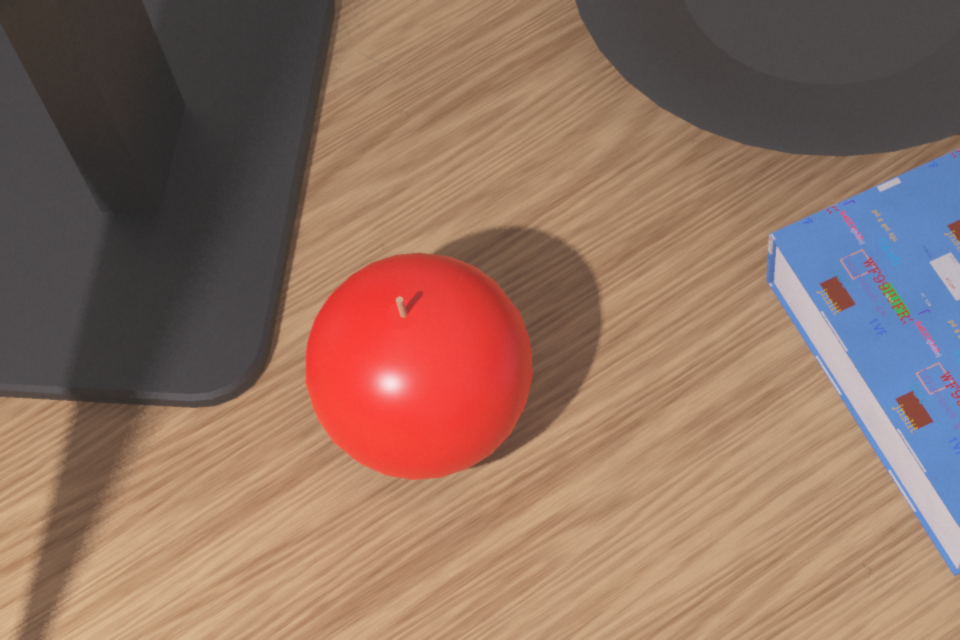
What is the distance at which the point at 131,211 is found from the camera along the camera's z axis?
0.741m

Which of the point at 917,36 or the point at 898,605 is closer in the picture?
the point at 898,605

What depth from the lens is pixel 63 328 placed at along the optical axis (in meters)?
0.719

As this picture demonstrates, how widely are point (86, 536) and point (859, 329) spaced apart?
0.297 meters

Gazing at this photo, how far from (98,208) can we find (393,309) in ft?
0.580

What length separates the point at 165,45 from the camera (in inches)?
30.87

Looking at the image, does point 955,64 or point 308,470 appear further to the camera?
point 955,64

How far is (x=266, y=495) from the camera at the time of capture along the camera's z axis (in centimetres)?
68.5

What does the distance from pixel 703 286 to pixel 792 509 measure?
9.9 centimetres

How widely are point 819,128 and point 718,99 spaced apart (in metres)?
0.043

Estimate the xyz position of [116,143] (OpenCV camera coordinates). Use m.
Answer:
(-0.140, -0.068, 0.698)

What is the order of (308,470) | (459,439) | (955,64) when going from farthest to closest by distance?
(955,64) > (308,470) > (459,439)

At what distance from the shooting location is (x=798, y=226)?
2.218 feet

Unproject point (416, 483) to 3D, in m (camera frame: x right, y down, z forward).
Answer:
(-0.024, 0.061, 0.680)

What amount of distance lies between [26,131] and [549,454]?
269mm

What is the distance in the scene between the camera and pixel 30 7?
2.060 feet

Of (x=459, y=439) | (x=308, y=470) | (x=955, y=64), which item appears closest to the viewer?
(x=459, y=439)

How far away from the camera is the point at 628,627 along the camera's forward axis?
64.4 cm

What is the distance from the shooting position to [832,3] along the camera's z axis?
764 millimetres

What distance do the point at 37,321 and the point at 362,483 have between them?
15.0 cm

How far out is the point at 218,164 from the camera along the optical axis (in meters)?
0.750

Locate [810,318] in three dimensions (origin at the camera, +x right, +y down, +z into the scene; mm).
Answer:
(124, -1, 680)
